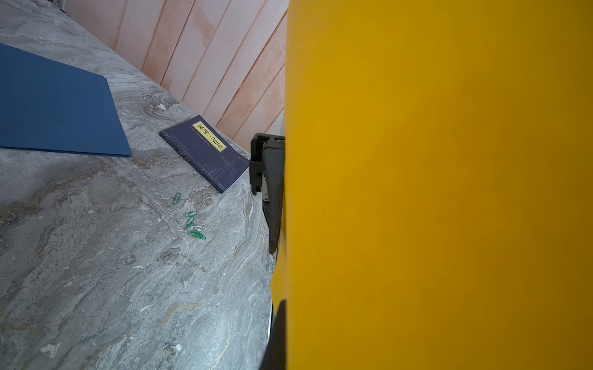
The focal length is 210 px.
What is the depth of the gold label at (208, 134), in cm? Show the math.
Physical span ~ 9.1 cm
Opposite edges: (196, 123), (223, 149)
Apparent span = sqrt((223 - 196)**2 + (149 - 123)**2) = 37 px
Depth = focal length * physical span / apparent span = 210 * 9.1 / 37 = 51.6 cm
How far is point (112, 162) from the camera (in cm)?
35.3
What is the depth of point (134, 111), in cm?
44.6
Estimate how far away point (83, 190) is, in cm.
30.1
